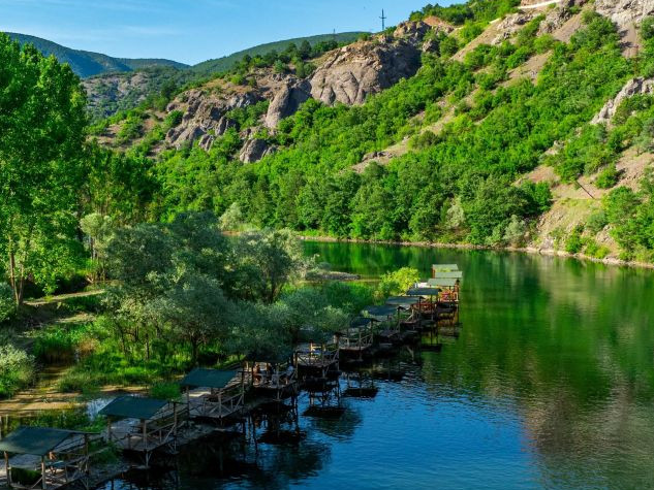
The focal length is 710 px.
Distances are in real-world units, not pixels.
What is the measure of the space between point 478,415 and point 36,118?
157 ft

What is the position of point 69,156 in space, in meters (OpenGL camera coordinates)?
(-27.63, 9.41, -77.45)

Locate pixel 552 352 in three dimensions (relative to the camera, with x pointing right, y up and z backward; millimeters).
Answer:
(21719, -10414, -67226)

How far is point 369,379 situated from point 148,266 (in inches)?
842

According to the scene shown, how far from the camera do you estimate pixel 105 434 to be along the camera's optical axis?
42584mm

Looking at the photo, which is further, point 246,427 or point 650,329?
point 650,329

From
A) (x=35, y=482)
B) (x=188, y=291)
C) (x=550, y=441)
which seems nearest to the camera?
(x=35, y=482)

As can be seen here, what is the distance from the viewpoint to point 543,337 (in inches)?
2877

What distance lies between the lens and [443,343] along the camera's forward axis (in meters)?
74.1

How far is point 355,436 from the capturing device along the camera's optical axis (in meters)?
46.8

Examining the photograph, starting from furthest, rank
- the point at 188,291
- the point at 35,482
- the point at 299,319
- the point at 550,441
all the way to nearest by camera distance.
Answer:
the point at 299,319, the point at 188,291, the point at 550,441, the point at 35,482

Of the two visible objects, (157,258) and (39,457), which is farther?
(157,258)

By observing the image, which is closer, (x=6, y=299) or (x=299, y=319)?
(x=6, y=299)

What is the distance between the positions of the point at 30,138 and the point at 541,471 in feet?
165

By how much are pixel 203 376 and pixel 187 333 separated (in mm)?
8855

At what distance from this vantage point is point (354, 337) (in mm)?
70378

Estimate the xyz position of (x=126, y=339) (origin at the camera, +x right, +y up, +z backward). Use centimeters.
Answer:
(-1760, -846, -6221)

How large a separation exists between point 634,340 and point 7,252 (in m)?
62.0

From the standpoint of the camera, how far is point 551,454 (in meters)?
42.4

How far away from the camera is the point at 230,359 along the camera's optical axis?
6166 cm

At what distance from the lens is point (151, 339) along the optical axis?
2443 inches

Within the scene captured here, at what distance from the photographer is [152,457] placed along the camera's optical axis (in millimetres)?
41983

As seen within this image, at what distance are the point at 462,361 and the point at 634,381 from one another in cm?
1516
